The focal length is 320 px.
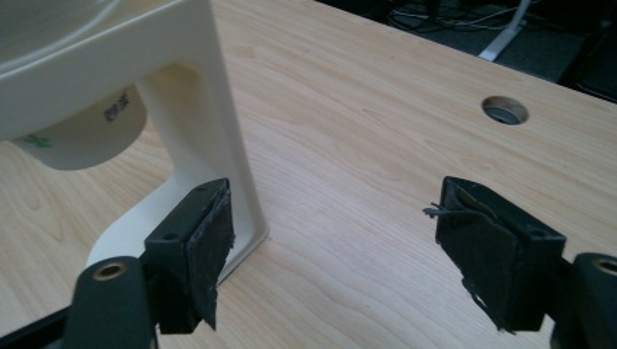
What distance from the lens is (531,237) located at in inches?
2.56

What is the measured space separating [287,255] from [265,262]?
1.8 centimetres

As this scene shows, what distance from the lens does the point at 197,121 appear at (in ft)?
0.585

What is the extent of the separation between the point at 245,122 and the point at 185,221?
280mm

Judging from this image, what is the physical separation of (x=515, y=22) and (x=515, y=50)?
161mm

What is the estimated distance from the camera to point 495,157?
1.009ft

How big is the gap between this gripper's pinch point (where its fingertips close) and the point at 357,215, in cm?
16.4

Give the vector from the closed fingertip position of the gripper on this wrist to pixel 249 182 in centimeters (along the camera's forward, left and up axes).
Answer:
(9.7, 4.7, 0.1)

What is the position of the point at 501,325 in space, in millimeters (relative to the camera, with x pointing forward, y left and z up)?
(72, -44, -35)

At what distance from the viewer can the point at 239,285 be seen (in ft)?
0.767

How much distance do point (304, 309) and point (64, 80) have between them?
19.2 cm

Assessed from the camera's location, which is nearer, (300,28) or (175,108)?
(175,108)

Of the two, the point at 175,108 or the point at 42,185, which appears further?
the point at 42,185

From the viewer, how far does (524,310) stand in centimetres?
7.0

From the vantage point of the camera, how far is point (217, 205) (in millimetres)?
87

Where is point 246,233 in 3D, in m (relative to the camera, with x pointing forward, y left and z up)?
(0.243, 0.047, -0.045)

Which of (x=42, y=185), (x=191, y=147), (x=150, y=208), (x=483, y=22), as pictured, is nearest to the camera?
(x=191, y=147)

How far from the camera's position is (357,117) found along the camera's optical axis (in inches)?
13.63

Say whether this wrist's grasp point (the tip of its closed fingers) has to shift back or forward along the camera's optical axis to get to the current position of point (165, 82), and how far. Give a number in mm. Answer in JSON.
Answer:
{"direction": "forward", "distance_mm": 60}

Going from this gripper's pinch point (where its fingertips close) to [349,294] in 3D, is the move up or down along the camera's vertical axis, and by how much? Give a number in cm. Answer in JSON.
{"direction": "down", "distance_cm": 8.1}

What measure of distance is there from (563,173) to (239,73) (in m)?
0.367

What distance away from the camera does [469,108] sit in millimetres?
353

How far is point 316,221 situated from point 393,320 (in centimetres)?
9.4

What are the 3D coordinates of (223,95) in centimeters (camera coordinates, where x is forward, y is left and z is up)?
(15.4, 4.1, 3.8)

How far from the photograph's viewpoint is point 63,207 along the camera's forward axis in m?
0.278

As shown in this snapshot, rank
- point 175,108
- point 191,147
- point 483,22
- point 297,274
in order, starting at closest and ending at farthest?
1. point 175,108
2. point 191,147
3. point 297,274
4. point 483,22

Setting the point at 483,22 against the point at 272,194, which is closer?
the point at 272,194
